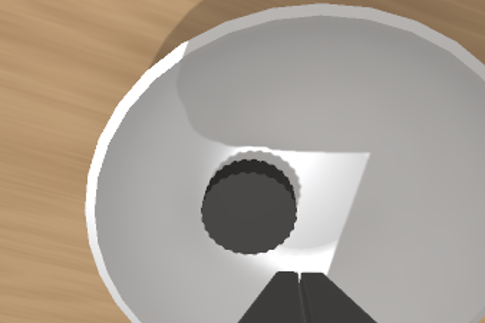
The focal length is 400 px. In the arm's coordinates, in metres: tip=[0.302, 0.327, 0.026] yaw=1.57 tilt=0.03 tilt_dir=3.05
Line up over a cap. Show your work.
Cap: pixel (248, 207)
Where the gripper would land: (289, 197)
Offset right in the picture ≈ -0.016 m
Offset up in the picture ≈ -0.005 m
Picture right, in the arm's axes = (cos(yaw), sin(yaw)) = (cos(1.57), sin(1.57)) = (0.001, 1.000)
Picture up, in the arm's axes = (-sin(yaw), cos(yaw)) = (-1.000, 0.001)
Move = offset right × picture right + offset up × picture up = -0.016 × (0.001, 1.000) + (-0.005) × (-1.000, 0.001) = (0.005, -0.016) m
Target = tip + move = (0.302, 0.327) + (0.005, -0.016) = (0.307, 0.311) m
Length of the move = √(0.005² + (-0.016)²) = 0.017 m
Lined up before the move (within 0.02 m)? 0.017 < 0.02, so yes
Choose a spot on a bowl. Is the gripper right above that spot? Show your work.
Bowl: pixel (355, 157)
Where the gripper would land: (289, 197)
Offset right in the picture ≈ 0.027 m
Offset up in the picture ≈ 0.012 m
Picture right, in the arm's axes = (cos(yaw), sin(yaw)) = (cos(1.57), sin(1.57)) = (0.001, 1.000)
Picture up, in the arm's axes = (-sin(yaw), cos(yaw)) = (-1.000, 0.001)
Move = offset right × picture right + offset up × picture up = 0.027 × (0.001, 1.000) + 0.012 × (-1.000, 0.001) = (-0.012, 0.027) m
Target = tip + move = (0.302, 0.327) + (-0.012, 0.027) = (0.290, 0.354) m
Length of the move = √((-0.012)² + 0.027²) = 0.030 m
Lined up (within 0.02 m)? 0.030 ≥ 0.02, so no
